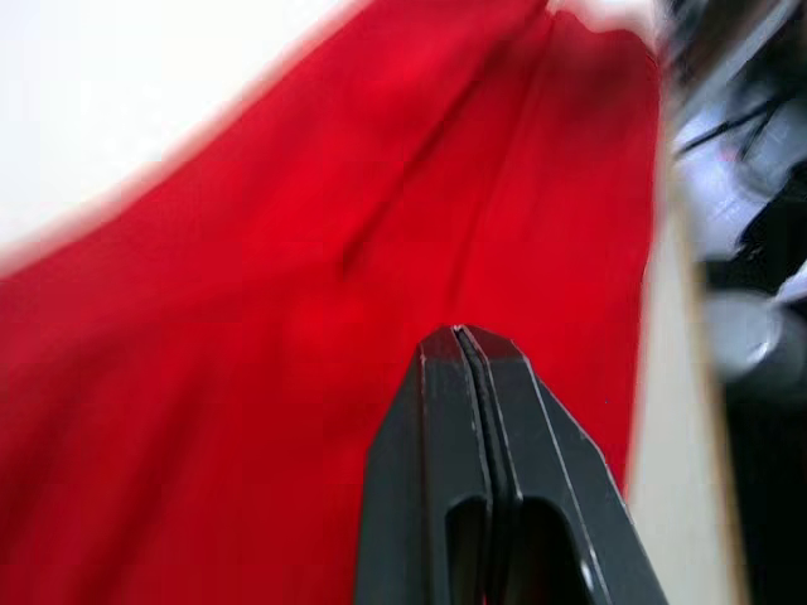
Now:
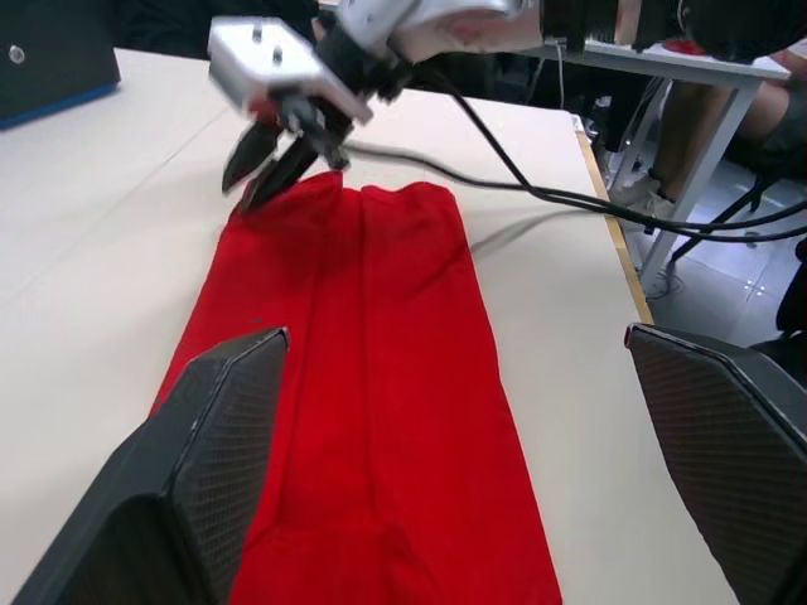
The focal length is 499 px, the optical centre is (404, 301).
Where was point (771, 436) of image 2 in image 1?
on the gripper
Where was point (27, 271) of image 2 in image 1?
out of view
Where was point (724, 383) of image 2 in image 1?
on the gripper
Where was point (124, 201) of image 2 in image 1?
out of view
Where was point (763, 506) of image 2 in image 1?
on the gripper
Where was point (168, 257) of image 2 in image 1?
out of view
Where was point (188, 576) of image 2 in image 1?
on the gripper
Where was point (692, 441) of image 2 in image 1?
on the gripper
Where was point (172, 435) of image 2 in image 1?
on the gripper
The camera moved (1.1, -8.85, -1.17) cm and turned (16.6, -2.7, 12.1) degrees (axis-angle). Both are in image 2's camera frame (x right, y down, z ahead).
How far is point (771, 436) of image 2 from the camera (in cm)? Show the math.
Match in image 1: it moves with the camera, so can't triangulate
Estimated depth ~ 6.2 cm
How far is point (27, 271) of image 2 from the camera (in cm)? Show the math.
Match in image 1: out of view, so can't triangulate
Estimated depth ~ 29.9 cm
